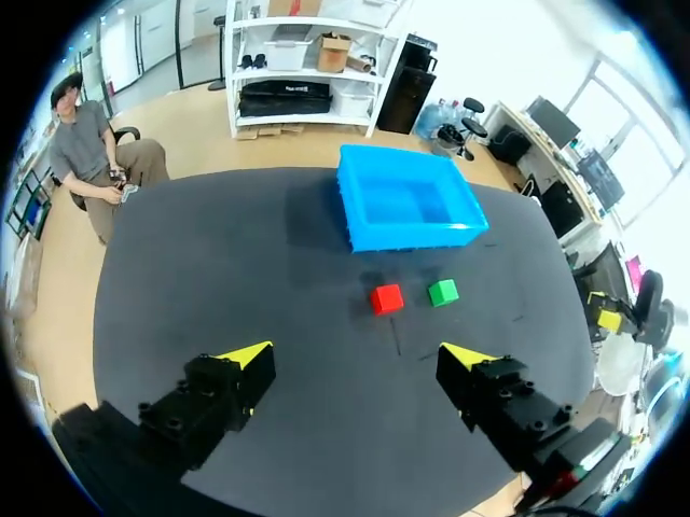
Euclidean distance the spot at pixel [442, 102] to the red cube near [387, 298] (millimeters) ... 2176
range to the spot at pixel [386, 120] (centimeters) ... 167
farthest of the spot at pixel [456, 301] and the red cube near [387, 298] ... spot at pixel [456, 301]
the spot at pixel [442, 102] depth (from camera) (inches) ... 63
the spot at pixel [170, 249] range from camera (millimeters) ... 251
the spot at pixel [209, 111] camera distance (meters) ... 1.47
